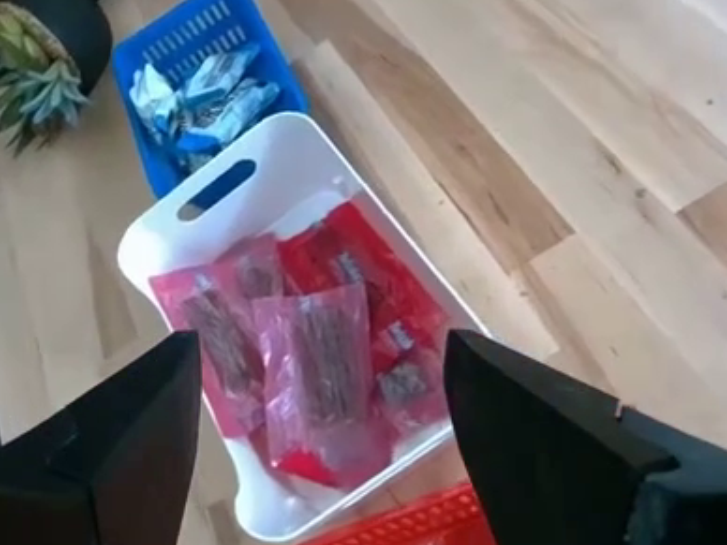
(1) fingers to the white tray near (302, 182) how far
I need it in centimeters. Just the number.
Solution: 28.1
(2) The blue tray near (214, 23): left or right of the hand?
Solution: left
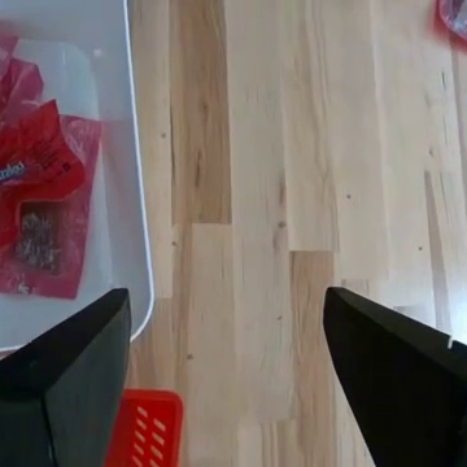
(3) fingers to the pink packet near (34, 270) how far
I need it in centimeters. Just the number.
Solution: 16.7
